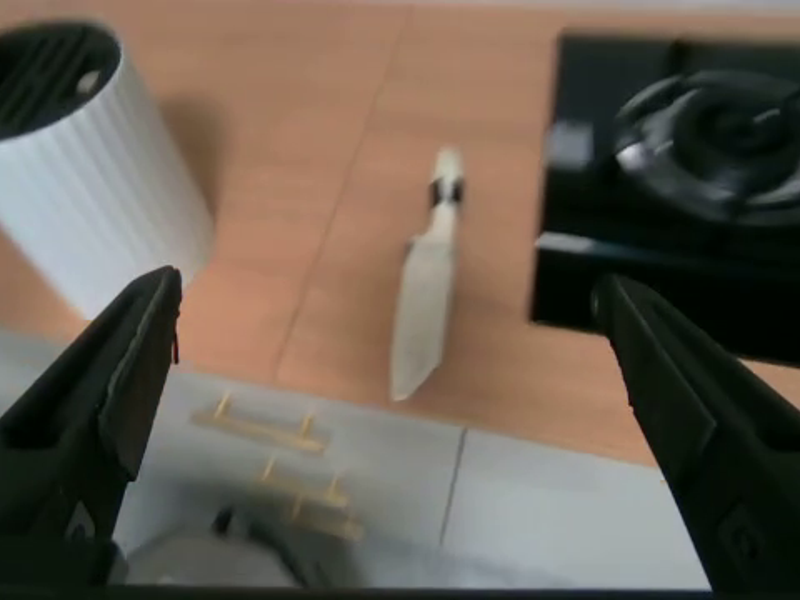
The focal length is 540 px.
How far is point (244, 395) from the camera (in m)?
0.48
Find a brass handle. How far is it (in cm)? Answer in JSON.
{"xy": [299, 440], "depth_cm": 58.6}
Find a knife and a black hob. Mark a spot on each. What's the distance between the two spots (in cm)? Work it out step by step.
Knife: pixel (422, 317), depth ≈ 43.7 cm
Black hob: pixel (714, 192), depth ≈ 47.5 cm
Difference across the image ≈ 28.6 cm
Depth difference = 47.5 - 43.7 = 3.8 cm
Distance = sqrt(difference across the image^2 + depth difference^2) = sqrt(28.6^2 + 3.8^2) = 28.9 cm
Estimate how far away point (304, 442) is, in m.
0.59
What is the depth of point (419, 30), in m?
0.67
